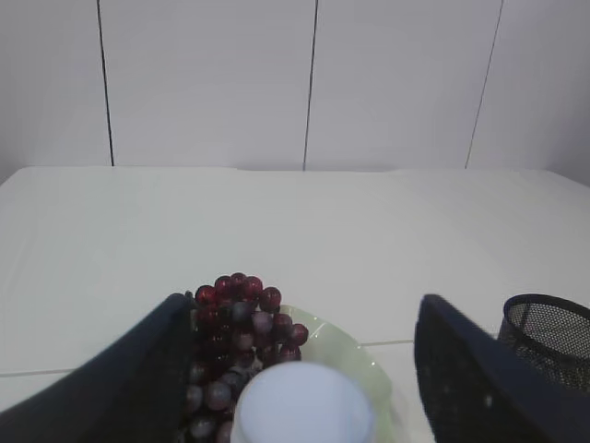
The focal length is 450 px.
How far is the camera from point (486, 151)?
1075 millimetres

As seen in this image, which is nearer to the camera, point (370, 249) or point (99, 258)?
point (99, 258)

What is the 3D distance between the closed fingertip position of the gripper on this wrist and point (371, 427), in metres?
0.034

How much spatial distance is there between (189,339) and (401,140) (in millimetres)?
968

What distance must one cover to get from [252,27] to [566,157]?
801 mm

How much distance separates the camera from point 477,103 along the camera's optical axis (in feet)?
3.368

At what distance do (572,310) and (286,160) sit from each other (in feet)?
2.271

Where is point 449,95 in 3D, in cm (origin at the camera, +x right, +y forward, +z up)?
(33.9, 100.8, 24.4)

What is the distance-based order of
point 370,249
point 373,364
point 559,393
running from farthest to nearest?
point 370,249
point 373,364
point 559,393

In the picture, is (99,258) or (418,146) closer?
(99,258)

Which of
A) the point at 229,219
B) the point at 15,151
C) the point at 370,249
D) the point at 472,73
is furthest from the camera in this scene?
the point at 472,73

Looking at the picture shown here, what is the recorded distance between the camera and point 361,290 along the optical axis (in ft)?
1.831

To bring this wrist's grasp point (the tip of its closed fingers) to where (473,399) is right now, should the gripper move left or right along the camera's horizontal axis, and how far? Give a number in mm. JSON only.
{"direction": "right", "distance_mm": 31}

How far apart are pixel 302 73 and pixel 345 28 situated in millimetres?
120

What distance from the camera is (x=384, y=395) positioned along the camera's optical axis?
0.343m

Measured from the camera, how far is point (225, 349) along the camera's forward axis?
14.04 inches

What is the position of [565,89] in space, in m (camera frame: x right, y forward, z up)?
(0.610, 1.036, 0.265)

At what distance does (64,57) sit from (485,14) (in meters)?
0.832

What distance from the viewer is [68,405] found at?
0.071m

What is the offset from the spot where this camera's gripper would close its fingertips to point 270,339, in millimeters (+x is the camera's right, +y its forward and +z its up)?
(-23, 255, -78)

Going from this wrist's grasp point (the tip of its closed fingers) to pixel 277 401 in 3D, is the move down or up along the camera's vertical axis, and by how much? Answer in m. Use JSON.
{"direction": "down", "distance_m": 0.022}

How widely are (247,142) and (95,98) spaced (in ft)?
0.986

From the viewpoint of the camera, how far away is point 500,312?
0.532m

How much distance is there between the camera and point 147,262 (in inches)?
23.10

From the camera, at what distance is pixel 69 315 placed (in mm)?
479

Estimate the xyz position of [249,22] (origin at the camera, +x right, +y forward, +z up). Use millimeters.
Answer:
(-88, 863, 347)

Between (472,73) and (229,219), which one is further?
(472,73)
